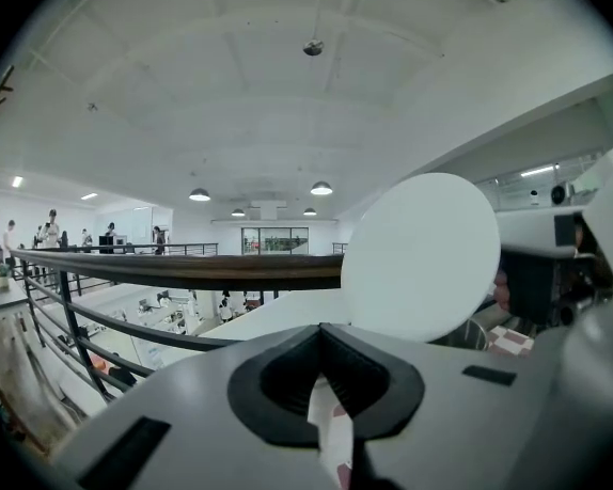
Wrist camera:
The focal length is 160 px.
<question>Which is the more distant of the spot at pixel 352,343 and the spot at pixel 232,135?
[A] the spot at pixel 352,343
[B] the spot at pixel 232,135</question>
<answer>[B]</answer>
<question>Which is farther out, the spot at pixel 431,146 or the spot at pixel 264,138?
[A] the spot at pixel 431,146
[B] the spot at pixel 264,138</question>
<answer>[B]</answer>
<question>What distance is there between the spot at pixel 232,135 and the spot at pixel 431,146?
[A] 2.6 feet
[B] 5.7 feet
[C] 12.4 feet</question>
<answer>[C]</answer>
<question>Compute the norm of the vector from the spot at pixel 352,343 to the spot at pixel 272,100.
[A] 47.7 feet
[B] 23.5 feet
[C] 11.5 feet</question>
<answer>[C]</answer>
